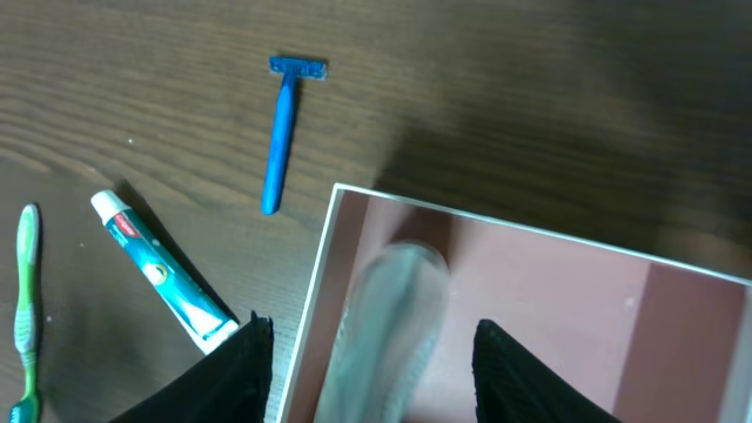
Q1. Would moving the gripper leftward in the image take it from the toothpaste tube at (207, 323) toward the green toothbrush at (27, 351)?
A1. yes

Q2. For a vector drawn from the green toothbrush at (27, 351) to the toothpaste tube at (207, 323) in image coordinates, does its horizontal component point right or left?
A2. right

